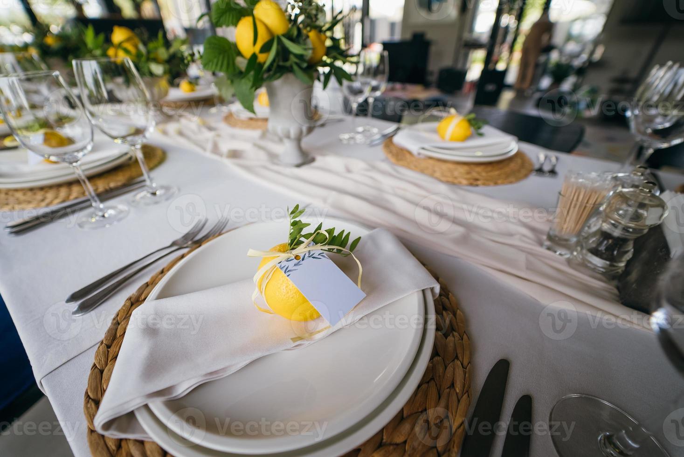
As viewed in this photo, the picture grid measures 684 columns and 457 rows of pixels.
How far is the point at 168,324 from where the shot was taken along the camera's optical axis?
27 cm

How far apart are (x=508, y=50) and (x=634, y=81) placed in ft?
6.07

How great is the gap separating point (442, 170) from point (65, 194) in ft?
2.69

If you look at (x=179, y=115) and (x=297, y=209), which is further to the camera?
(x=179, y=115)

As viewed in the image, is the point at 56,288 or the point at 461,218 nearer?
the point at 56,288

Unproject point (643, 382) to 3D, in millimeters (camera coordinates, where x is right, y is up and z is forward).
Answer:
(302, -154, 282)

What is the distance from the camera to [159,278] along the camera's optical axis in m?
0.36

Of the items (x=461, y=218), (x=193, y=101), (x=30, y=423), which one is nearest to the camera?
(x=461, y=218)

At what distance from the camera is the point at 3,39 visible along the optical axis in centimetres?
220

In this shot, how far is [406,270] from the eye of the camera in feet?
1.05

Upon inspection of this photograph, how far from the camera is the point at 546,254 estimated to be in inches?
17.0

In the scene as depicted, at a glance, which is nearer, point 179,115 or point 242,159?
point 242,159

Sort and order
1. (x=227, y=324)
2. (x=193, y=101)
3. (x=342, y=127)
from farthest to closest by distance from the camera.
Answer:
(x=193, y=101), (x=342, y=127), (x=227, y=324)

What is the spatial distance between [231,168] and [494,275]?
65 centimetres

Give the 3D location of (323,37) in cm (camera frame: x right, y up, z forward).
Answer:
(-4, 40, 60)

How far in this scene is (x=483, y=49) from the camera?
4988 mm

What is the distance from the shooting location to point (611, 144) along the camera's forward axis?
2902 millimetres

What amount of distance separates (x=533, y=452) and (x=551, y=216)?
0.42 metres

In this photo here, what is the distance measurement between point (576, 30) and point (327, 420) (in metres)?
6.37

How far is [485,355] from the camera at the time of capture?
0.99 ft

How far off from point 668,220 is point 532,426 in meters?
0.30

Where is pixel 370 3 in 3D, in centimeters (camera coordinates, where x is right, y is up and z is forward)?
(42, 328, 410)

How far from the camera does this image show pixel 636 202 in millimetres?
339
